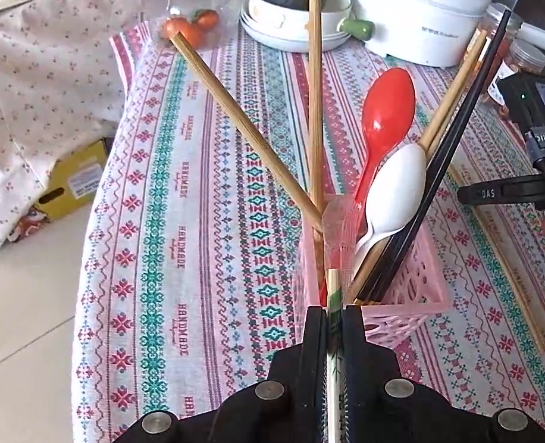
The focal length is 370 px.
In this image, the depth of the red spoon at (386, 117) is roughly 0.17 metres.
The camera sees the surface at (189, 243) at a depth of 0.31 metres.
distance from the surface at (115, 164) to the white electric pot at (423, 1) is roughly 0.45 metres
Looking through the camera, the patterned tablecloth at (203, 203) is about 0.33 metres away.
The distance from the camera to the white electric pot at (423, 1) exceeds that to the pink perforated basket at (406, 293) by 0.19 metres.
